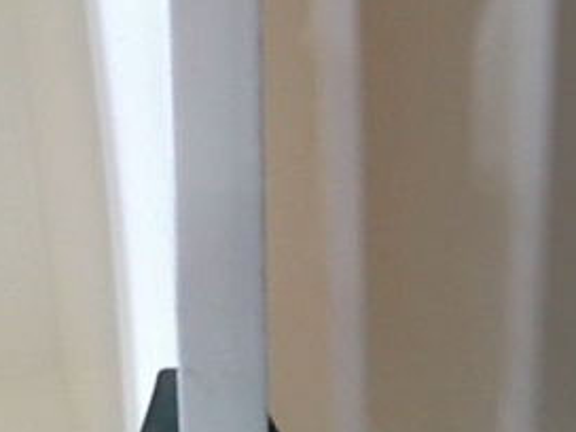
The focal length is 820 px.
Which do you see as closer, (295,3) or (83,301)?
(295,3)

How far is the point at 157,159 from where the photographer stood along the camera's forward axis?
0.13 m

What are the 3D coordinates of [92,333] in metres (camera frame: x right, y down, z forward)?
(-0.086, 0.051, 0.365)

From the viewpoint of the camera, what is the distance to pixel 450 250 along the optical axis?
0.29 m

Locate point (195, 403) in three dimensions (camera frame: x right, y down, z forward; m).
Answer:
(-0.013, 0.027, 0.121)

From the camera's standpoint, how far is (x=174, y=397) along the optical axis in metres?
0.15

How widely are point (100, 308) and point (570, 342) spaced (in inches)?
7.73

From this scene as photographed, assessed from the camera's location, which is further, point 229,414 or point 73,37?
point 73,37

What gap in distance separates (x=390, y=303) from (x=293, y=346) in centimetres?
5.2

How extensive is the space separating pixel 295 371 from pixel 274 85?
9.2 cm

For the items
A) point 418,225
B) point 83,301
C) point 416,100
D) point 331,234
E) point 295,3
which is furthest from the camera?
point 83,301

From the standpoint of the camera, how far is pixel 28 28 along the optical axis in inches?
12.15

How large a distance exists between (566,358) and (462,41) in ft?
0.46

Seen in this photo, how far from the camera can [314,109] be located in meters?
0.23

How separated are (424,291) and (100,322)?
14.5 centimetres

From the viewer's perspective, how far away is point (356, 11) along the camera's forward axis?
0.732ft

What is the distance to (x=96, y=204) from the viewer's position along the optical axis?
1.120 ft

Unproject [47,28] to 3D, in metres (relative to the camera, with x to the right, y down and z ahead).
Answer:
(-0.093, -0.072, 0.308)

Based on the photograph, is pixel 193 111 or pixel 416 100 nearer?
pixel 193 111

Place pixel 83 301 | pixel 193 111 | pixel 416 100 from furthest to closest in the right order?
pixel 83 301 → pixel 416 100 → pixel 193 111

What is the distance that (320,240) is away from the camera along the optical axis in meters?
0.25

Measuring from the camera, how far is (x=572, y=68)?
0.30 m

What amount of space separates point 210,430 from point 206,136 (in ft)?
0.14
